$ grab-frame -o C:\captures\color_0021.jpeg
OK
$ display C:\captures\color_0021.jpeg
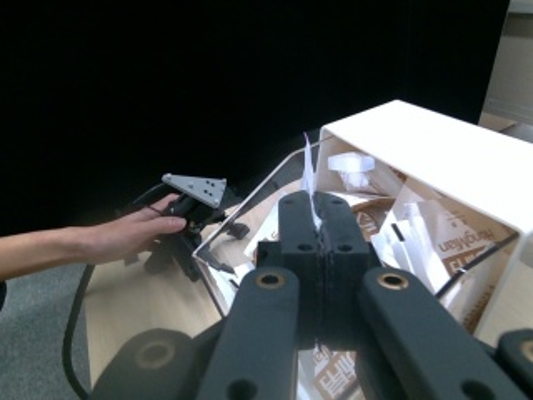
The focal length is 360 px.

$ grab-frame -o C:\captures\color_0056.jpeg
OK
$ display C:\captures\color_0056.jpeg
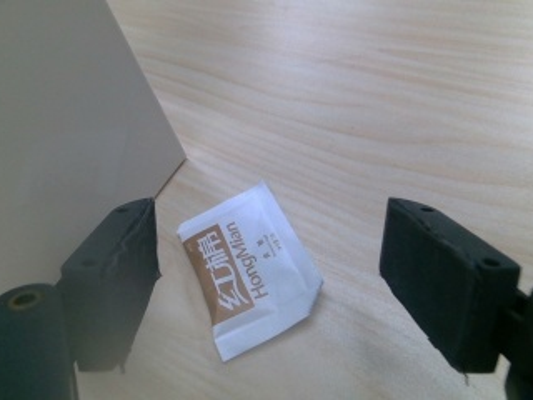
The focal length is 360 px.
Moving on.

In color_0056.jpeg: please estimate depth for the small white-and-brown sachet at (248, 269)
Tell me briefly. Depth: 16.0 centimeters.
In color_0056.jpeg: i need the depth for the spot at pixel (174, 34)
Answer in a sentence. I'd estimate 26.8 centimeters.
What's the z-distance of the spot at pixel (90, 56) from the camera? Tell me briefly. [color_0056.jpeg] Around 12.9 centimeters.
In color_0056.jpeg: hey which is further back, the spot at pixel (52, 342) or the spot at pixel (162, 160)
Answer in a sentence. The spot at pixel (162, 160) is further away.
